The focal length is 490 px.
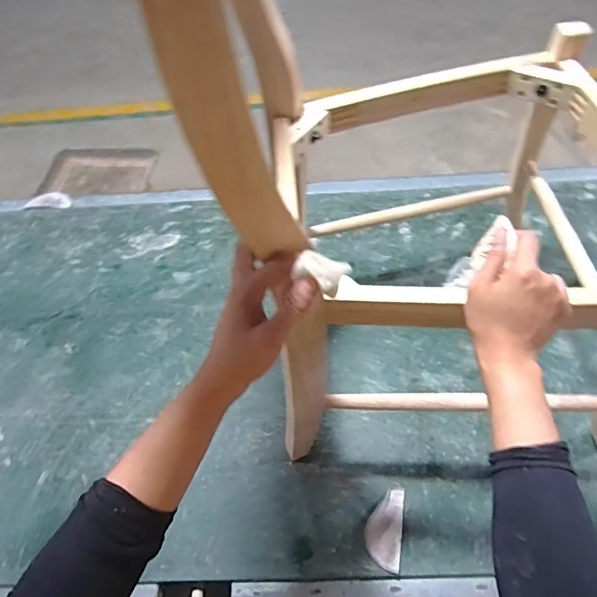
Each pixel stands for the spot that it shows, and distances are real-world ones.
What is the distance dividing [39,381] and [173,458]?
0.673 m

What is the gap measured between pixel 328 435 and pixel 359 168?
1.702 meters

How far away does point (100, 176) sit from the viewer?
177.3 centimetres

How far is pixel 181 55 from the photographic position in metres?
0.262

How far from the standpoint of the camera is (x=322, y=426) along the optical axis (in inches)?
32.80

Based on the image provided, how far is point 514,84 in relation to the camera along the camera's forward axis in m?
0.731

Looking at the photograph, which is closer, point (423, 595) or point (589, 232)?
point (423, 595)

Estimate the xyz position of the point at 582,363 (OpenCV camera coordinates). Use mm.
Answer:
(515, 119, 892)

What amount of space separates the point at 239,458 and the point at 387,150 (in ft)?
5.860

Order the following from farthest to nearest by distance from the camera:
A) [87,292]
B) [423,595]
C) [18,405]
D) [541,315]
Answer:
[87,292] → [18,405] → [423,595] → [541,315]

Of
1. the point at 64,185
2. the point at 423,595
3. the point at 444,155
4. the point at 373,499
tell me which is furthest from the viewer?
the point at 444,155

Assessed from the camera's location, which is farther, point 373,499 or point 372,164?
point 372,164

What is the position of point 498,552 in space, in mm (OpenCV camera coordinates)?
(151, 192, 371)

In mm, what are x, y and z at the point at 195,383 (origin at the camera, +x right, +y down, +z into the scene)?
(-82, 68, 392)

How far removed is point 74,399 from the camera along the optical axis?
0.899m

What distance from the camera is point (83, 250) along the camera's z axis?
111.9 cm

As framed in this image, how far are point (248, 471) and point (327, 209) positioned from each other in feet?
2.016

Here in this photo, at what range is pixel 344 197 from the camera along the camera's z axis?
117.0cm

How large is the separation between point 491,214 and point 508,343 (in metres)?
0.771

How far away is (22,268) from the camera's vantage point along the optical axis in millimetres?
1101

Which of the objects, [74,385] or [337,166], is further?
[337,166]

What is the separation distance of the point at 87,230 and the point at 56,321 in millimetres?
251

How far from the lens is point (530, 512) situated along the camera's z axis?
0.360 metres
